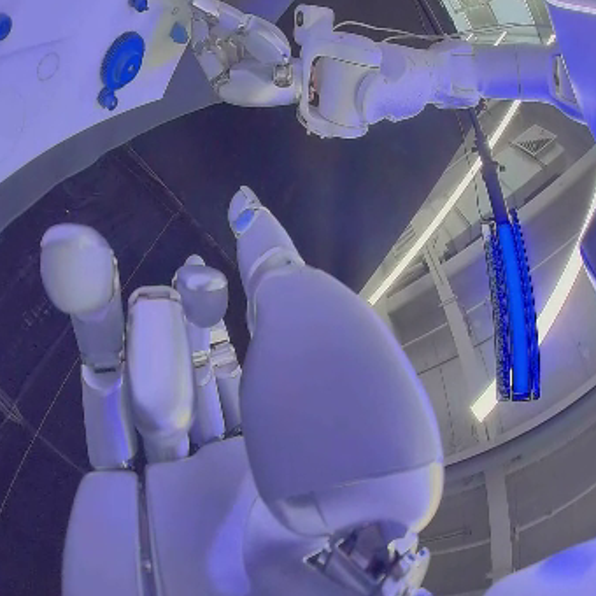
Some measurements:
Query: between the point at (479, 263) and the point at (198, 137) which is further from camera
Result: point at (479, 263)
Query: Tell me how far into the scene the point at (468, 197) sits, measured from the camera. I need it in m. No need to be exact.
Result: 2.56
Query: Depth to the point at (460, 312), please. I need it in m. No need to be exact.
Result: 2.14
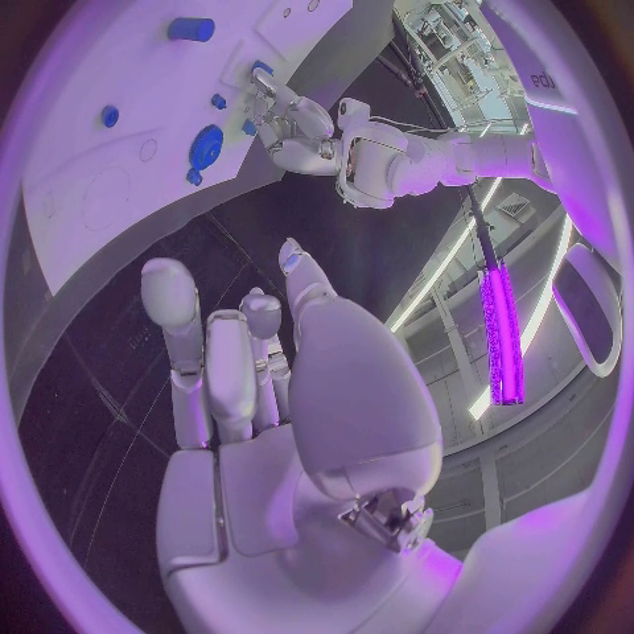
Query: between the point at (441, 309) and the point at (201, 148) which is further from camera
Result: point at (441, 309)
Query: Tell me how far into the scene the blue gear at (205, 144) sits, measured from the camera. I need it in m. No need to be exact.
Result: 0.18
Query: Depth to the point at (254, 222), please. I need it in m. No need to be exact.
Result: 1.00
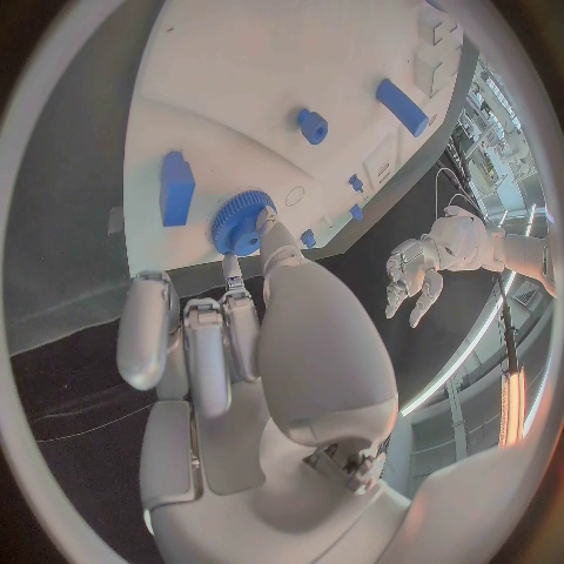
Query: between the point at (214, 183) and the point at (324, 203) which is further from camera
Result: point at (324, 203)
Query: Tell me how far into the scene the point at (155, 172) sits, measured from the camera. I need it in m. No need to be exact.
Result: 0.06
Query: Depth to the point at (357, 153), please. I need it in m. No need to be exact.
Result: 0.15
